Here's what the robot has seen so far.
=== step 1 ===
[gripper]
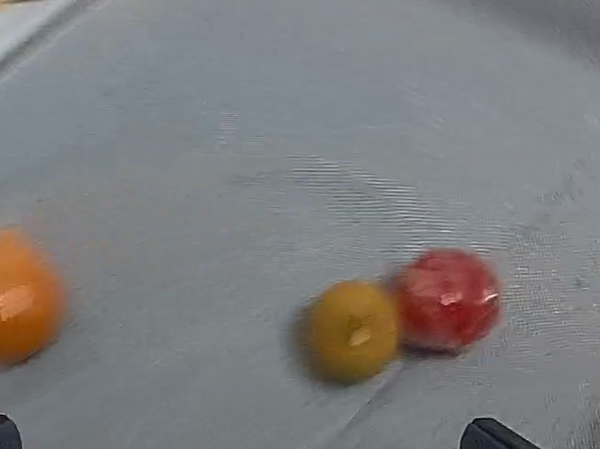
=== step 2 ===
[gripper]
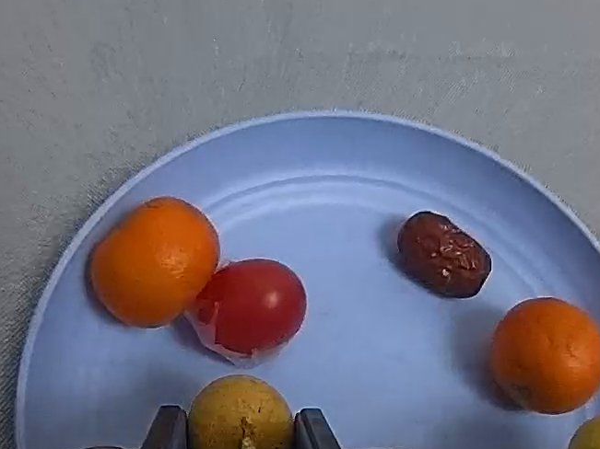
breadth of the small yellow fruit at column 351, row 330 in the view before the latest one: 2.7 centimeters
